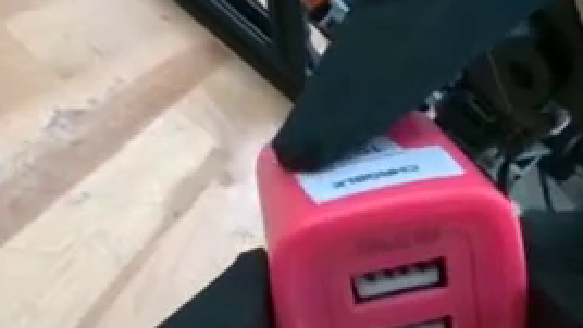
<question>closest to cam between the point at column 292, row 320 and the point at column 316, row 1? Answer in JSON.</question>
<answer>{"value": "point at column 292, row 320"}</answer>
<question>What distance separates the point at column 444, row 40 from the camera, in inches? Answer in JSON.</question>
<answer>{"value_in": 4.4}</answer>
<question>Tell me the distance from the viewpoint to the point at column 125, row 198. Give it in inches. Answer in JSON.</question>
<answer>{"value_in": 13.4}</answer>
<question>Estimate the camera's range to the point at column 579, row 209. Give it in inches. Answer in JSON.</question>
<answer>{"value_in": 6.3}</answer>
<question>I want to know how far the point at column 222, row 172 is from the camera. Give it in inches. Answer in JSON.</question>
<answer>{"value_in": 16.2}</answer>
<question>If I'm looking through this camera, how far away is the point at column 383, row 307, in inches? Answer in JSON.</question>
<answer>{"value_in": 3.7}</answer>
